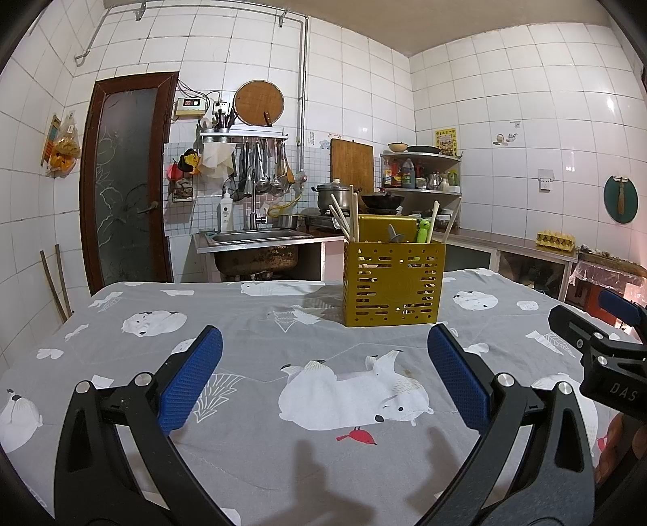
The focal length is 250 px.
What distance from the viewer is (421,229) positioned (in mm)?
404

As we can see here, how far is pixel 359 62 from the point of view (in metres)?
1.78

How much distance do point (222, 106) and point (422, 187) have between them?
169.7 cm

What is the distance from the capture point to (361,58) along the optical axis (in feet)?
5.85

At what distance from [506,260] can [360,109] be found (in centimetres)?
166.2

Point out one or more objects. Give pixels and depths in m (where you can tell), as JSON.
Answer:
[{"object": "yellow perforated utensil holder", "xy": [394, 283], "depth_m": 0.354}, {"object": "grey utensil", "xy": [394, 234], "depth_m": 0.374}, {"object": "steel sink", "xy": [259, 238]}, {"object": "brown door", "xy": [121, 182], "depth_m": 1.130}]

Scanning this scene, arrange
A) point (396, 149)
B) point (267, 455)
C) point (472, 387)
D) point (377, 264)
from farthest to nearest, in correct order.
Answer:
point (396, 149)
point (377, 264)
point (267, 455)
point (472, 387)

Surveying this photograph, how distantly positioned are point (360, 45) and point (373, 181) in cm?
142.0

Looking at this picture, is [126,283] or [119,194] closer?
[126,283]

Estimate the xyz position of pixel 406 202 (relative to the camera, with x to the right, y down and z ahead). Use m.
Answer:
(0.807, -0.536, 2.301)

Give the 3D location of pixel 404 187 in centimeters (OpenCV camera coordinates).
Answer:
(71.4, -62.1, 206.4)

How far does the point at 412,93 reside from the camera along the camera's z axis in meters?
2.17

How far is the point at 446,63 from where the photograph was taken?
1.70 m

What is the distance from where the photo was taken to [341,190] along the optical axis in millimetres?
1466

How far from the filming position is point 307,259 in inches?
53.31

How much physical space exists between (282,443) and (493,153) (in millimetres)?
2294

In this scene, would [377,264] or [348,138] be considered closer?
[377,264]

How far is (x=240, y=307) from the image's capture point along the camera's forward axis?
41.2 cm
